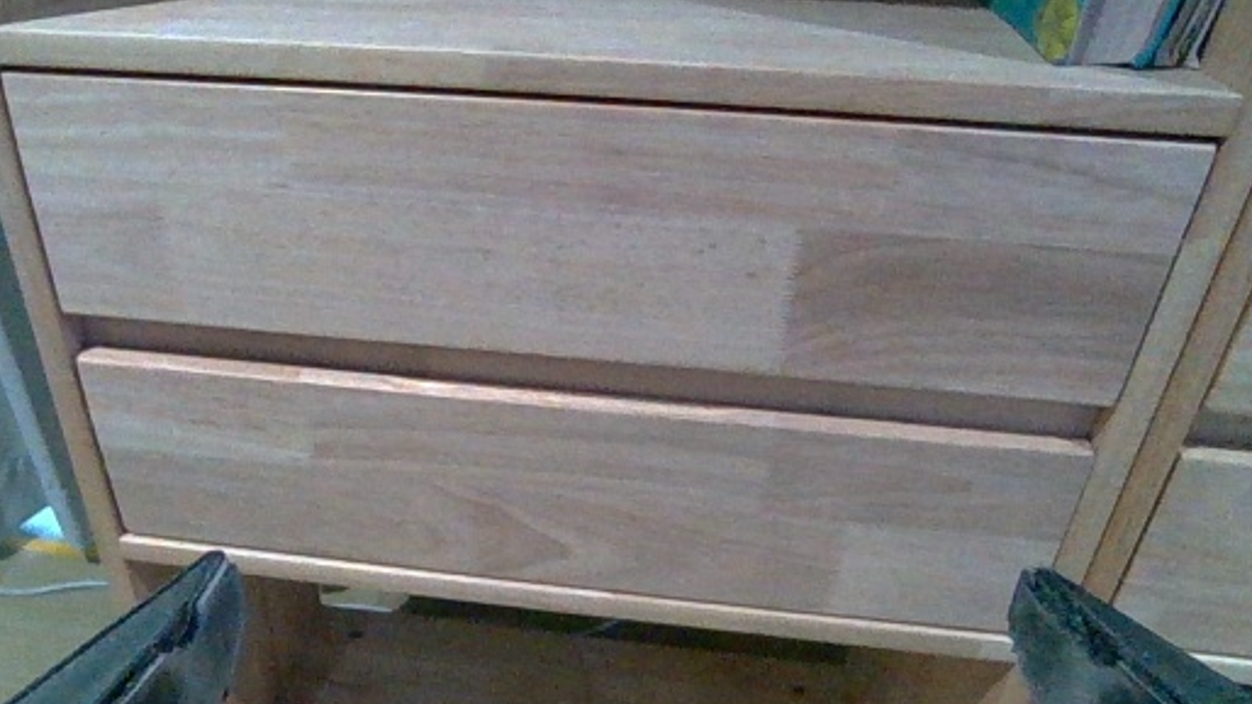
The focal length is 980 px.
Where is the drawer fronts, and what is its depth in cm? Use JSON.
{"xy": [600, 244], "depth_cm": 45.5}
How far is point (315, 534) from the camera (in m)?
0.58
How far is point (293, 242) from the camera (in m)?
0.48
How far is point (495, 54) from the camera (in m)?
0.42
